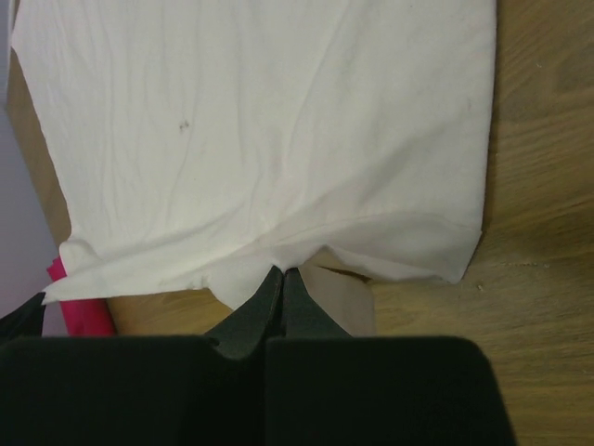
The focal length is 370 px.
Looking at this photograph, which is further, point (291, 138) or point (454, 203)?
point (291, 138)

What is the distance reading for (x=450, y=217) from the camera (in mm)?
175

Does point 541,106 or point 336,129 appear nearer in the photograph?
point 541,106

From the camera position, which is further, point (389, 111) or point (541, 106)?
point (389, 111)

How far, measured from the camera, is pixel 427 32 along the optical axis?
0.533 ft

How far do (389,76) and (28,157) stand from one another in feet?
2.712

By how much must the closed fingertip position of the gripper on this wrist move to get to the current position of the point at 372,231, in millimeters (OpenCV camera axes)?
(46, -16, 52)

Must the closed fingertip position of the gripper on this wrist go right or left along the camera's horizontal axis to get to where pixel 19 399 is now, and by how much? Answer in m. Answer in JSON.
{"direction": "left", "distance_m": 0.018}

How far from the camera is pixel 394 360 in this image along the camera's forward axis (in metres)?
0.032

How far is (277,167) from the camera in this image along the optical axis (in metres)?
0.246

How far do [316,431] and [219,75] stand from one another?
271mm

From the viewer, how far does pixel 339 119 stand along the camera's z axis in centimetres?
20.5

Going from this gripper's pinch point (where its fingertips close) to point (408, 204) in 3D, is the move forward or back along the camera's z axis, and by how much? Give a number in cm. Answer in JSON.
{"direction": "forward", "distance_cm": 3.9}

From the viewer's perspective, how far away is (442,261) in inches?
7.14

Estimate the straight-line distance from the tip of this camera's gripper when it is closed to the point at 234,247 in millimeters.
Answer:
156

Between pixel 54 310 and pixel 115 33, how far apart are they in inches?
23.57

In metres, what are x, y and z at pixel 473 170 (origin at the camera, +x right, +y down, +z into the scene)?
(0.078, -0.024, 0.163)

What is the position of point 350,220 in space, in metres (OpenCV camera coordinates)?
(0.030, -0.003, 0.214)

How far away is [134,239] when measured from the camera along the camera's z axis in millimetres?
435

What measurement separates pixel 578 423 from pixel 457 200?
0.362 feet

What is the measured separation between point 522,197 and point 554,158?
19mm

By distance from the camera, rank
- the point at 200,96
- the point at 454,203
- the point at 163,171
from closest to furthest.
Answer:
the point at 454,203
the point at 200,96
the point at 163,171

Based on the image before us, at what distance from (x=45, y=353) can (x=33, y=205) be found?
37.20 inches

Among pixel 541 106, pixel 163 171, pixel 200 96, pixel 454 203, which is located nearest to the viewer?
pixel 541 106

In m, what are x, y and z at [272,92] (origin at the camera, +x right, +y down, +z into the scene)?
(-0.017, -0.084, 0.232)

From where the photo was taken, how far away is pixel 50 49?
49.8 centimetres

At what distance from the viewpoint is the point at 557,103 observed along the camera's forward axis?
0.137 metres
